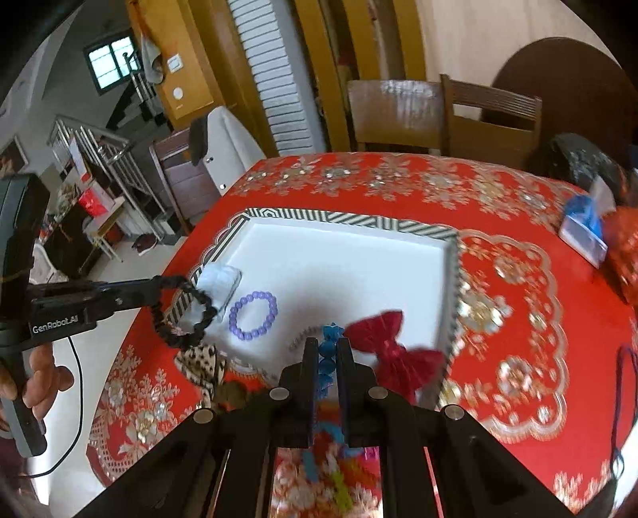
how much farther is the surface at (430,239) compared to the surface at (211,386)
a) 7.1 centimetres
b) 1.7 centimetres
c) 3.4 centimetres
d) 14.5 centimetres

a)

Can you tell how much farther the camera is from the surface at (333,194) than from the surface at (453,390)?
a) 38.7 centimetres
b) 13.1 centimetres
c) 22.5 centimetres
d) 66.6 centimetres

c)

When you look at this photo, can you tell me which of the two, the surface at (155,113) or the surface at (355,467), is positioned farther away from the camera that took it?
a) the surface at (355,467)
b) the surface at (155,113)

b)

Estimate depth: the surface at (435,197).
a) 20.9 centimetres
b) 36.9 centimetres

b)

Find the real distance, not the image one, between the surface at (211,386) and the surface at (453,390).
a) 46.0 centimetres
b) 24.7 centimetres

b)

